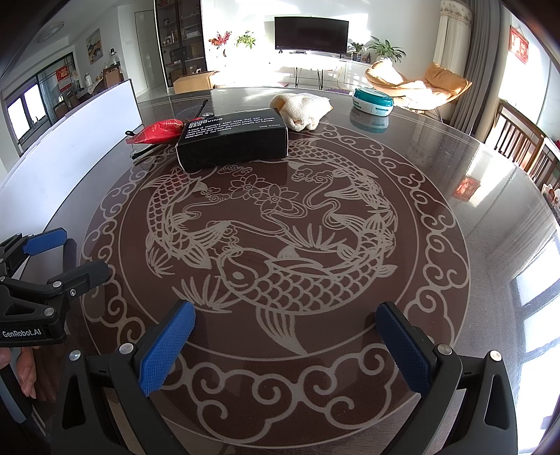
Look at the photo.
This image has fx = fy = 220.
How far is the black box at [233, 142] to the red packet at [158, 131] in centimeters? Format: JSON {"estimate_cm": 9.2}
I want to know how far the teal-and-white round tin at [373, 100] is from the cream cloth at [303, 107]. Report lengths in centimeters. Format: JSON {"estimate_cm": 16.2}
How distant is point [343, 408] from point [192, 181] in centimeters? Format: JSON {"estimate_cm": 20.5}
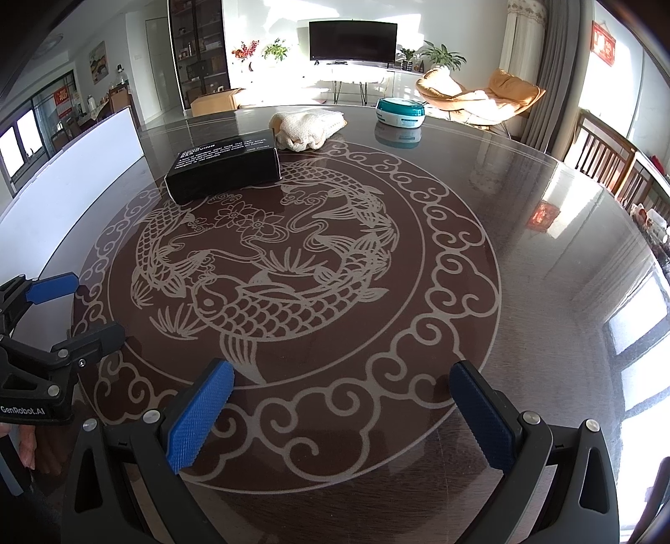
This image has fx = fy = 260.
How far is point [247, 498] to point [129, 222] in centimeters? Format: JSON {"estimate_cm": 25.5}
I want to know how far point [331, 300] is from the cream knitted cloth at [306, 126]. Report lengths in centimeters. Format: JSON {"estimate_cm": 18.4}
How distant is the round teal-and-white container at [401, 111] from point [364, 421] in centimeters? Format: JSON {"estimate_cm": 35.8}
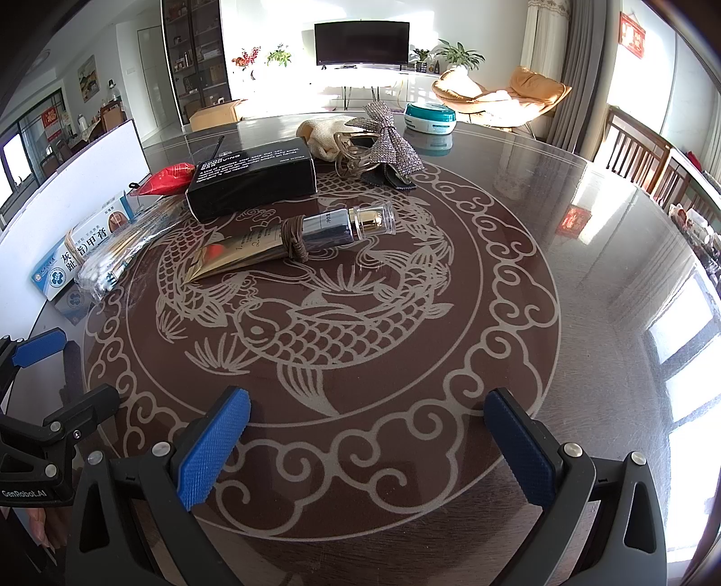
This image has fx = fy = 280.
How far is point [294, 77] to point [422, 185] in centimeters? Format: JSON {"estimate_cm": 280.2}
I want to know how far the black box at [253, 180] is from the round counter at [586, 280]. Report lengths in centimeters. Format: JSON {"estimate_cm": 26.1}
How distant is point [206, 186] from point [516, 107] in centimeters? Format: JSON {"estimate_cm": 171.4}
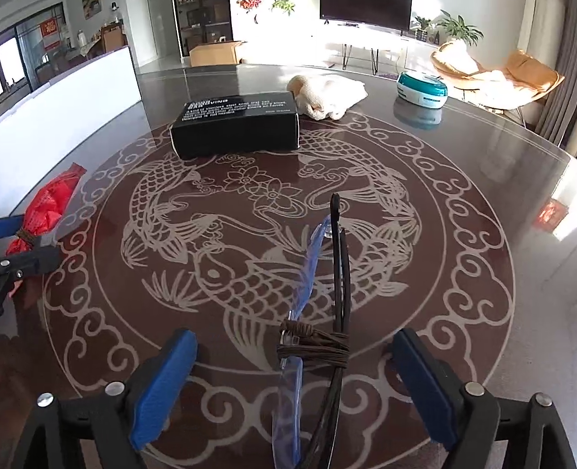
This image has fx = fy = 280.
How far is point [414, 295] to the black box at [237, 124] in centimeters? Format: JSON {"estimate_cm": 17.1}
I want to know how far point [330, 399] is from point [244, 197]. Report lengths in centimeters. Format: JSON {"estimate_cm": 13.5}
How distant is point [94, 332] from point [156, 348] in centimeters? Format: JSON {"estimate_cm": 4.4}
